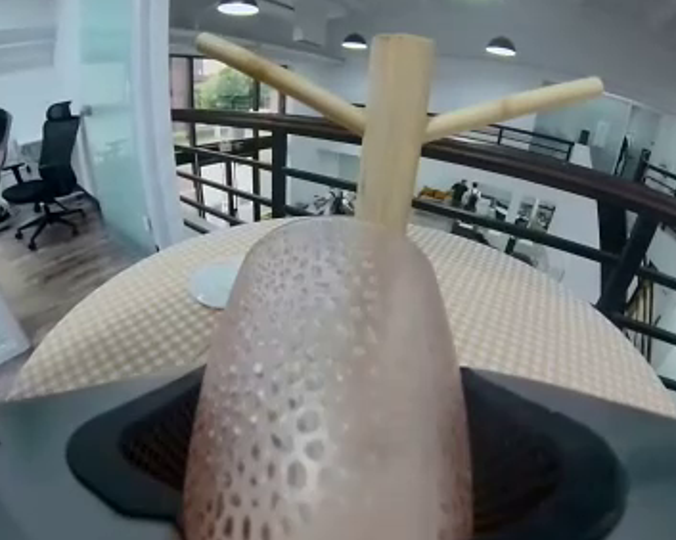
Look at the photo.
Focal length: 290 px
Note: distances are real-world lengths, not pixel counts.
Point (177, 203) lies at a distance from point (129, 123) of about 53 centimeters.
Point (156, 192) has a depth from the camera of 142 centimeters.
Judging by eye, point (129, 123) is 123 centimeters from the camera.
